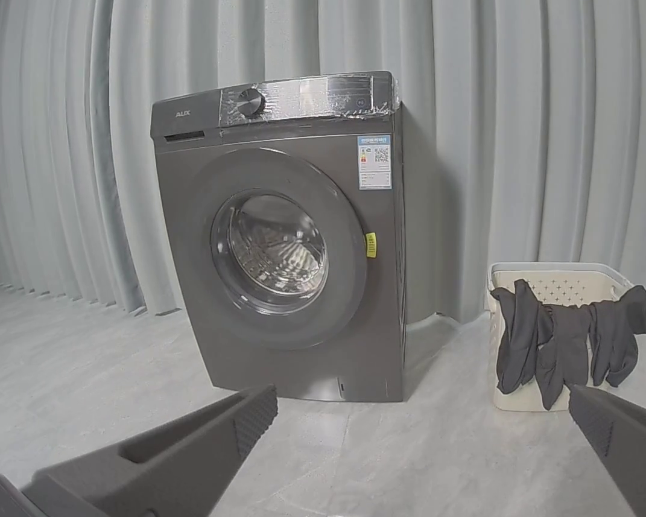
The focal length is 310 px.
Distance from camera: which is greater, the point at column 313, row 195 or the point at column 636, row 179? Format: JSON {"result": "point at column 636, row 179"}
Can you see the clothes? Format: JSON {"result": true}
If you measured straight from the point at column 614, row 345 to the point at column 321, row 423 with a ruler, what would you get (metres)? Format: JSON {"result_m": 0.761}
